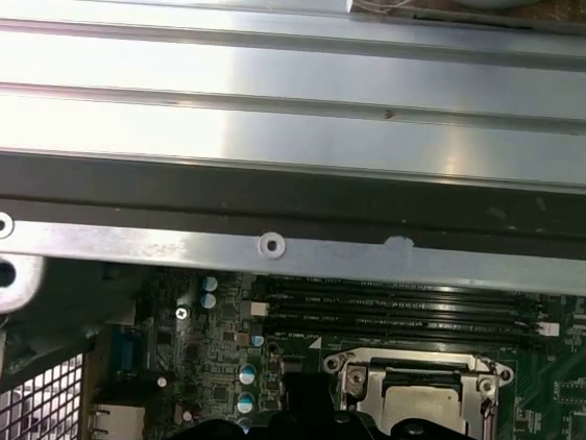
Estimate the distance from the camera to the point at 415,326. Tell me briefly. The point at 415,326 sits about 22.1 cm away.
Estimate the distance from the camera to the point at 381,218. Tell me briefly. The point at 381,218 sits about 7.5 cm away.
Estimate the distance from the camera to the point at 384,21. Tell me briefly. The point at 384,21 sits about 25.9 cm away.
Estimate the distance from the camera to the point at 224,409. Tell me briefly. The point at 224,409 sits about 21.6 cm away.
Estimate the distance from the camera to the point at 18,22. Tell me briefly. The point at 18,22 sits about 24.9 cm away.
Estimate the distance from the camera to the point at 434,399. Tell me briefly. The point at 434,399 sits about 21.2 cm away.
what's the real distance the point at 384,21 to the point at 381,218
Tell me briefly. About 22.4 cm.
